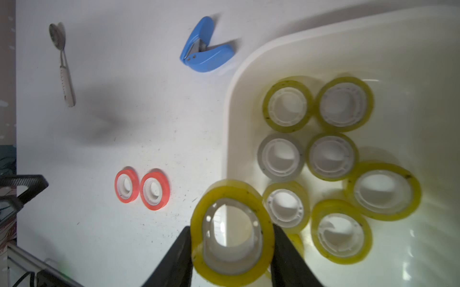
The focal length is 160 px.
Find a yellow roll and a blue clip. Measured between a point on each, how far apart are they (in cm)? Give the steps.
Yellow roll: at (233, 192), depth ~ 7.6 cm
Blue clip: at (202, 60), depth ~ 19.2 cm
Difference across the image ~ 11.9 cm
Depth difference = 19.2 - 7.6 = 11.6 cm
Straight-line distance = sqrt(difference across the image**2 + depth difference**2) = sqrt(11.9**2 + 11.6**2) = 16.6 cm
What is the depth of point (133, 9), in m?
0.27
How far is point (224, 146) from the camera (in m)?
0.14
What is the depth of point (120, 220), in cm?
28.1
